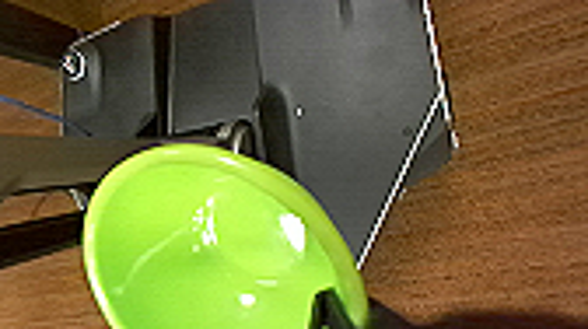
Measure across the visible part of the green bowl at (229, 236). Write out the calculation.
Actual size ≈ 11.4 cm
Edges: (82, 236), (337, 236)
Apparent size = 337 - 82 = 255 px
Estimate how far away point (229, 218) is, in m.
0.165
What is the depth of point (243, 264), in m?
0.174
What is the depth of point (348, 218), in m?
0.395
